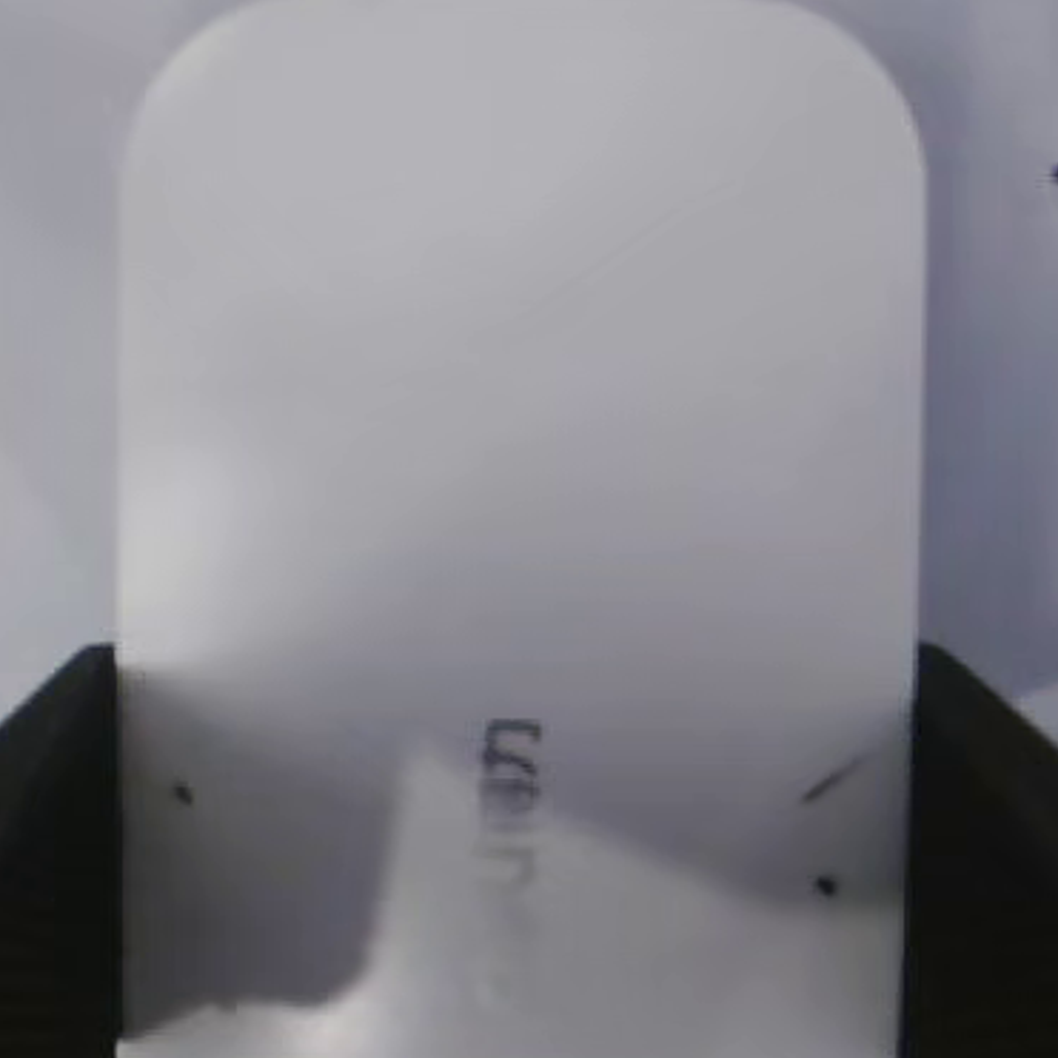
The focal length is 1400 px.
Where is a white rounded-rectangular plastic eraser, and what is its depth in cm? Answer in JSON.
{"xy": [520, 412], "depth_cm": 10.4}
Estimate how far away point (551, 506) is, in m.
0.104
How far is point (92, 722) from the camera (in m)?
0.100
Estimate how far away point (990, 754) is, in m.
0.095
